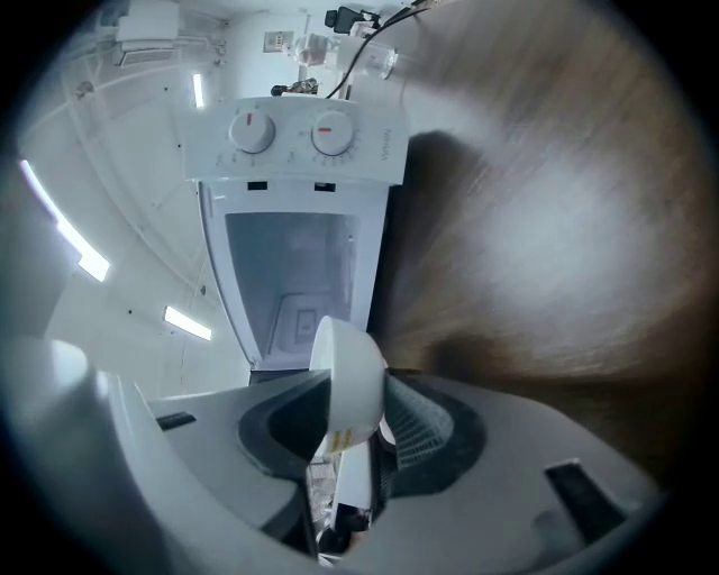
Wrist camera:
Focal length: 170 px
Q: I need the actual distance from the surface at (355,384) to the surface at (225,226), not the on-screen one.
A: Roughly 223mm in a straight line.
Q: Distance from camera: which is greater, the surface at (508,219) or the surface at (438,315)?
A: It's the surface at (438,315).
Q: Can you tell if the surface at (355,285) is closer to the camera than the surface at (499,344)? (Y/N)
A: N
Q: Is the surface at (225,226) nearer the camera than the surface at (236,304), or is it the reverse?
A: That's the surface at (225,226).
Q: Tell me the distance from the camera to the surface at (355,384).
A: The camera is 91mm from the surface at (355,384).
